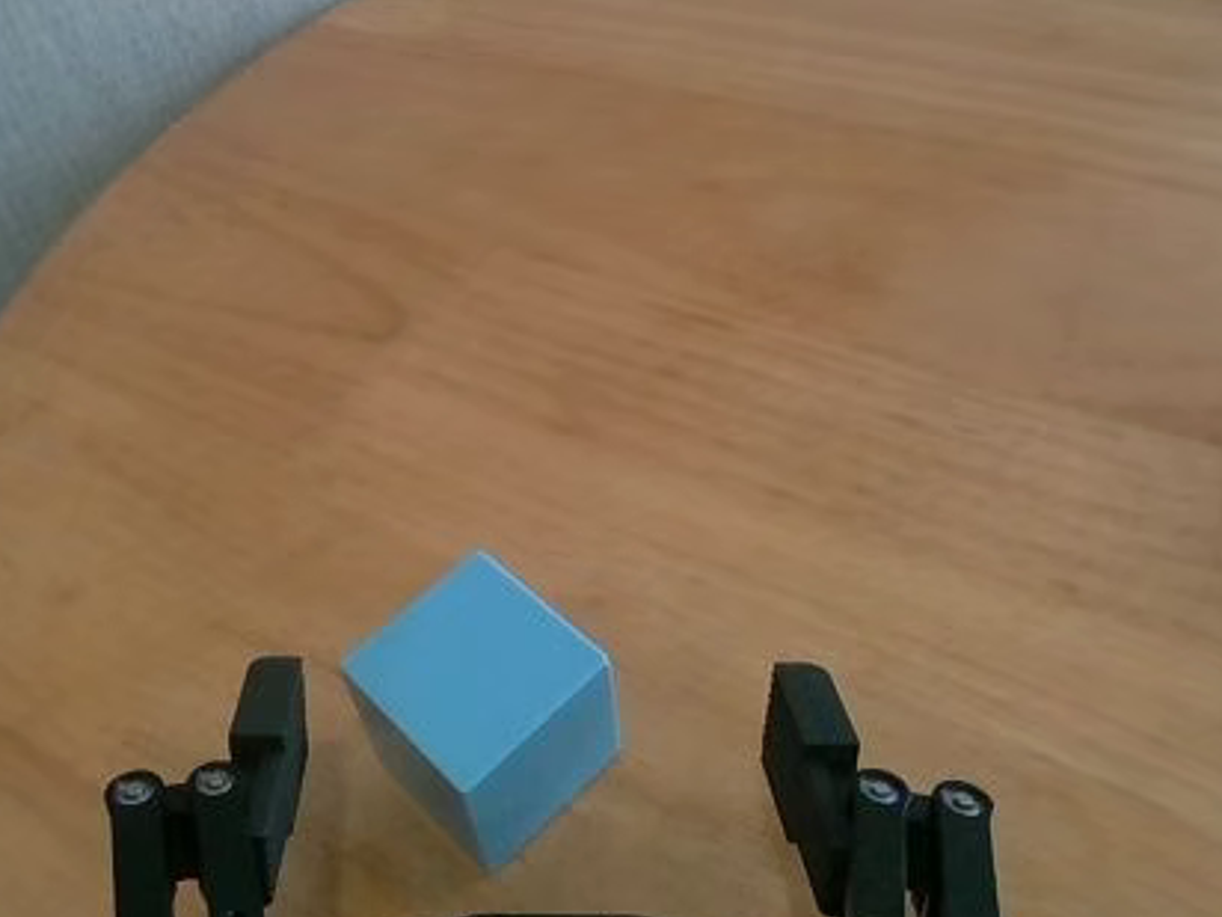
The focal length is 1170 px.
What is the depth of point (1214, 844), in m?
0.170
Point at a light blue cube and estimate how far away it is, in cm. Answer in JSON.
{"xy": [487, 698], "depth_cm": 17.0}
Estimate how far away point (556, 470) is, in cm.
23.5
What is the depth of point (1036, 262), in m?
0.255
